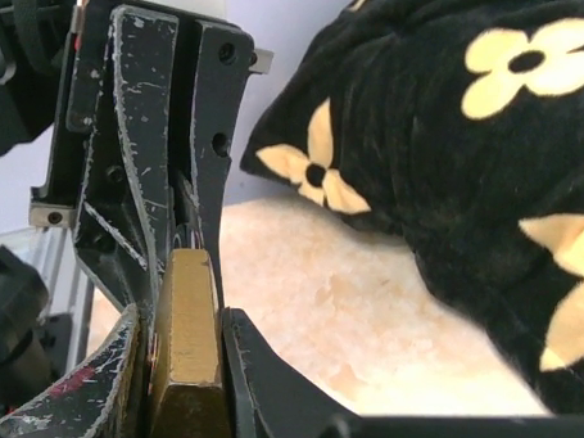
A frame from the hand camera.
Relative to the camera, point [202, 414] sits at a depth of 3.5 inches.
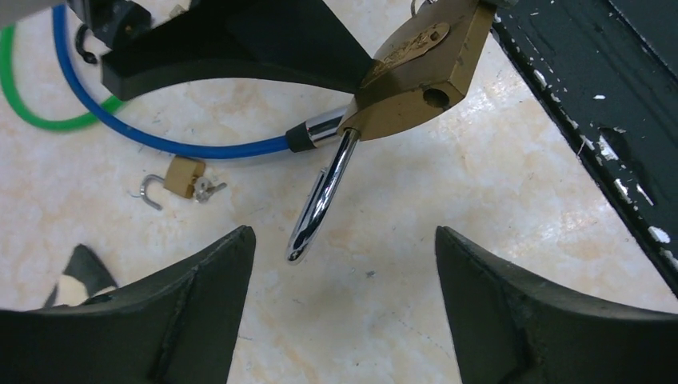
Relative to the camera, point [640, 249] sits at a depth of 8.4 inches.
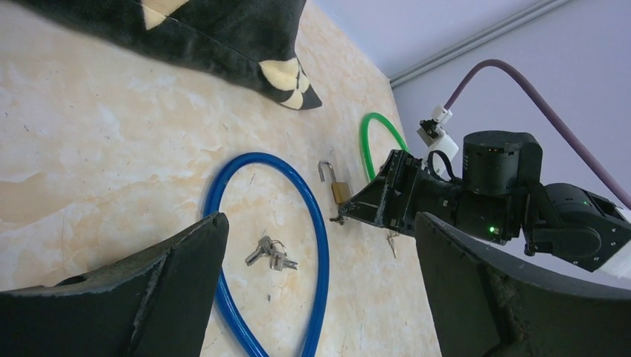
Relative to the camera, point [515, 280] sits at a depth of 2.8 inches.
